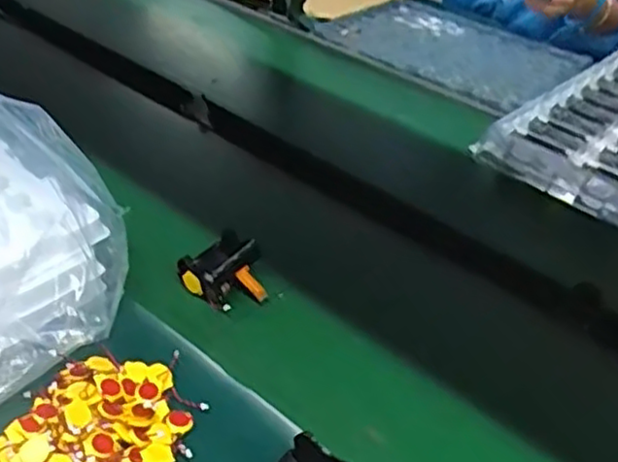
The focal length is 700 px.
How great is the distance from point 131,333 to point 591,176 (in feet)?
1.785

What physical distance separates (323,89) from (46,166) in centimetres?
58.3

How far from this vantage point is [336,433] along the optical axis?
56.2 centimetres

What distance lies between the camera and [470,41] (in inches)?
45.86

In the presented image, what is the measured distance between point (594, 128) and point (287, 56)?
519mm

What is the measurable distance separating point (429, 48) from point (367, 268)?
0.400 m

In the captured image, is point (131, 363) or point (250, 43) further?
point (250, 43)

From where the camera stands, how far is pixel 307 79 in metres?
1.220

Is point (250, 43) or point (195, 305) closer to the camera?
point (195, 305)

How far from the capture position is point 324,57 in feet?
3.812

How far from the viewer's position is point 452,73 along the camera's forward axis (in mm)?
1051

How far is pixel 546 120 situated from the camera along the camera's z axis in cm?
92.3

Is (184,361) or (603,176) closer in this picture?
(184,361)

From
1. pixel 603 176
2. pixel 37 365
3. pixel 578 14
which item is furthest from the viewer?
pixel 578 14

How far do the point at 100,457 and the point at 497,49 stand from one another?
91.6cm

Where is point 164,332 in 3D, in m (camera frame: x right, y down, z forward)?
(-0.121, 0.085, 0.574)

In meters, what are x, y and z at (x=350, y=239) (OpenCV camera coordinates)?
(0.050, 0.011, 0.891)

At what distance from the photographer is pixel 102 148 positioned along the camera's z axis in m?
1.457

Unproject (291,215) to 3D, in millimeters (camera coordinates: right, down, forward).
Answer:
(-25, -19, 916)

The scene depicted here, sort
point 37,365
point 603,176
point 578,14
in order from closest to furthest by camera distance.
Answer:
point 37,365 < point 603,176 < point 578,14

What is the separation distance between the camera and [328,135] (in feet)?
4.097

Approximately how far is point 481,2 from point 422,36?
26.8 cm

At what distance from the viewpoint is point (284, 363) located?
60.5 cm
